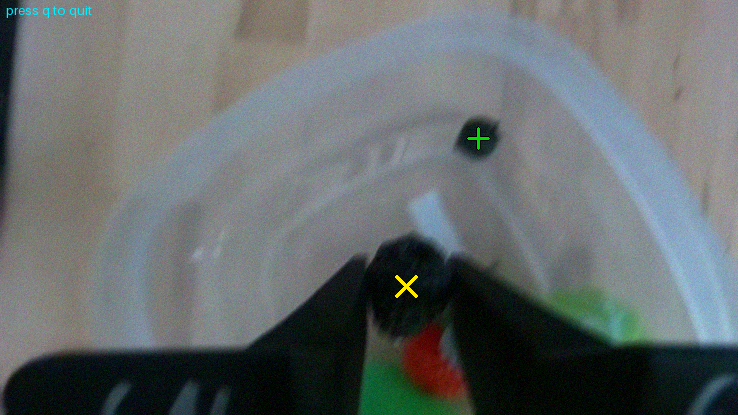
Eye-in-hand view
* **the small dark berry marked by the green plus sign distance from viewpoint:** 14.1cm
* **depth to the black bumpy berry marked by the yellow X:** 8.9cm
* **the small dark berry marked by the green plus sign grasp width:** 1.5cm
